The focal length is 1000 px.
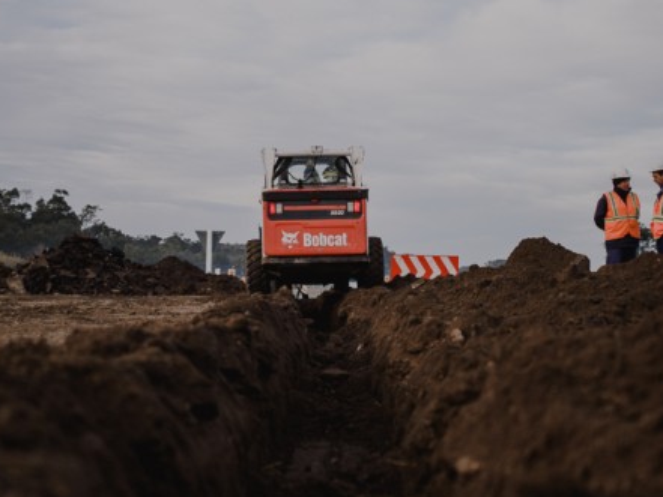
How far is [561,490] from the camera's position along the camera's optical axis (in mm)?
3126

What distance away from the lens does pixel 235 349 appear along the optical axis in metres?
6.82

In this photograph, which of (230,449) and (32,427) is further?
(230,449)

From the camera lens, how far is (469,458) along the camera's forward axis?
4.35 meters

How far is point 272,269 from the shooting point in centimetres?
1812

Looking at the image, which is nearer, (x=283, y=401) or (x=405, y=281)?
(x=283, y=401)

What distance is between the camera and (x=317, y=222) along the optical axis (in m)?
17.4

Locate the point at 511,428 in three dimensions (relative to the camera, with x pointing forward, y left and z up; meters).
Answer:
(4.21, -0.75, -0.75)

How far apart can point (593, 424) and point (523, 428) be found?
1.31ft

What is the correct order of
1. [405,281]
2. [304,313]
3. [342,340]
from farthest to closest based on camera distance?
1. [405,281]
2. [304,313]
3. [342,340]

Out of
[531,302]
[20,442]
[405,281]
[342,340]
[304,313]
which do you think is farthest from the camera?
[405,281]

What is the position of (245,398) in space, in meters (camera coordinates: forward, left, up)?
(6.34, 0.54, -0.95)

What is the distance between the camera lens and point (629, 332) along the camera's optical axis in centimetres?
511

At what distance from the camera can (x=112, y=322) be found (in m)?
12.5

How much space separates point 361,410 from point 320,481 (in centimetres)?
257

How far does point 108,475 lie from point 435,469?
221 cm

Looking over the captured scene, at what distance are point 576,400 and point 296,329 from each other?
7.97m

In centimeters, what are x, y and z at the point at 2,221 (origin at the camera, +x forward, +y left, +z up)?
(6880, 2262, 186)

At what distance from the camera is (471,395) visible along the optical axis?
5.53 metres

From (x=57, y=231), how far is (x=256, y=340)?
66.1m

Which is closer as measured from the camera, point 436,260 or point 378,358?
point 378,358

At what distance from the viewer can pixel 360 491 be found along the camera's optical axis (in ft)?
19.5

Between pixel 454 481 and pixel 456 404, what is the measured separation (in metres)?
1.09
